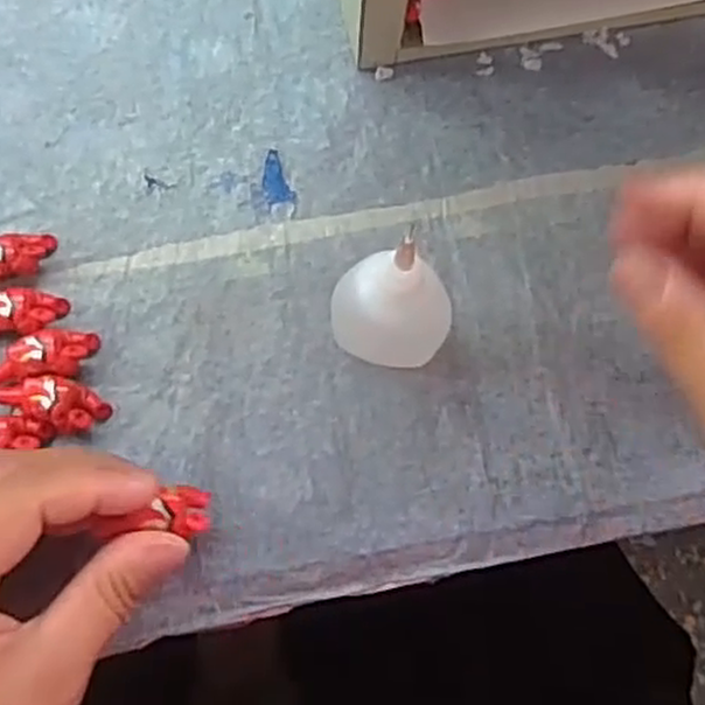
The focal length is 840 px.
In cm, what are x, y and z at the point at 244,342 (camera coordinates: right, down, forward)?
(-4.5, -0.6, 35.1)

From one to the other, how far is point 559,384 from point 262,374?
12.1cm

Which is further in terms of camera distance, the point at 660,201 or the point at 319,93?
the point at 319,93

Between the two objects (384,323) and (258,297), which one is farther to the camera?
(258,297)

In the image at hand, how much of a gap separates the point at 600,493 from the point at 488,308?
82 millimetres

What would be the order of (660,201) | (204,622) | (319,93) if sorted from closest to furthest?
1. (660,201)
2. (204,622)
3. (319,93)

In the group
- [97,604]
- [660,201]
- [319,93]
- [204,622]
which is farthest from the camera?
[319,93]

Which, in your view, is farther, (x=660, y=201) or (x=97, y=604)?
(x=97, y=604)

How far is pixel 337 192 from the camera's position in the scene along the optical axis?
0.366m

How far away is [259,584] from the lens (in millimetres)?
337

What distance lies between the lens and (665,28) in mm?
391

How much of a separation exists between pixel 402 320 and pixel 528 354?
8.1cm

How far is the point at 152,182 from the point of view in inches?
14.28

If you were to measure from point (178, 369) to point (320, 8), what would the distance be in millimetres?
185

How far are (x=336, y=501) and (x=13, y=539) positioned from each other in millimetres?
122

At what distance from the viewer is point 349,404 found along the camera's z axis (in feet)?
1.141

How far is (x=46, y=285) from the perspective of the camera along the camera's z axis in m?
0.351

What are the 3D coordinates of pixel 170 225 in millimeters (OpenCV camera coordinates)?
(-80, -56, 359)

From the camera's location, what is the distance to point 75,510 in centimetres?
27.9

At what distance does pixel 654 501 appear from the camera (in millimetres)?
349

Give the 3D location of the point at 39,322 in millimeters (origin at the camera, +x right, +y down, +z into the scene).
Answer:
(-128, -13, 339)

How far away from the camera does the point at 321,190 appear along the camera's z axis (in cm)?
36.5

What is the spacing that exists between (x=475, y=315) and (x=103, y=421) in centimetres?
15.8
